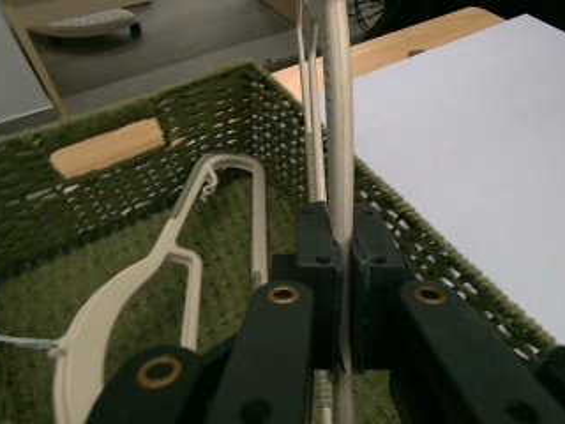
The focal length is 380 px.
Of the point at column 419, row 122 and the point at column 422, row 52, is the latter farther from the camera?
yep
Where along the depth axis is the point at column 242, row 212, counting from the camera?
36.7 cm
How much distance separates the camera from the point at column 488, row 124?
46.9 cm
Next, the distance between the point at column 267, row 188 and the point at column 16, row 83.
120.1 cm
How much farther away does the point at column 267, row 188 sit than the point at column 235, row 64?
6.6 cm
